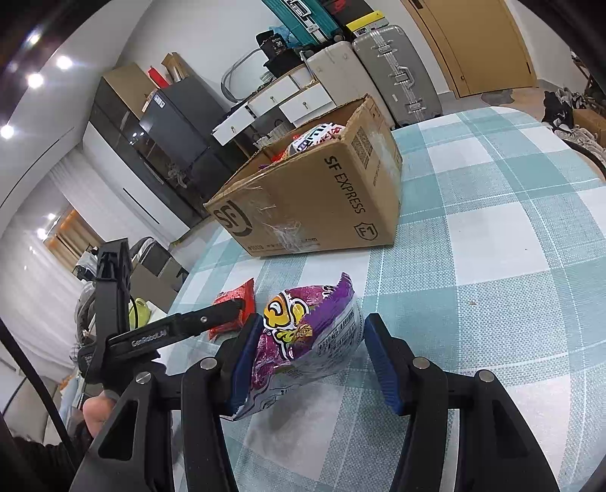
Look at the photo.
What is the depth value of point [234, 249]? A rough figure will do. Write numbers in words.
three hundred eighty-five millimetres
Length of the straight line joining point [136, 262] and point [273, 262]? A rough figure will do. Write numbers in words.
one thousand three hundred forty-one millimetres
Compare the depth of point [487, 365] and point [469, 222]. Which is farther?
point [469, 222]
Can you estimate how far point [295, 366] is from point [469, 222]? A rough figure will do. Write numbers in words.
one hundred sixty-eight millimetres
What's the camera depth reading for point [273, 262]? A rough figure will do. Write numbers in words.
two hundred eighty-one millimetres
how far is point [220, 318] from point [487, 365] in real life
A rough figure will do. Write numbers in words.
one hundred ninety-seven millimetres
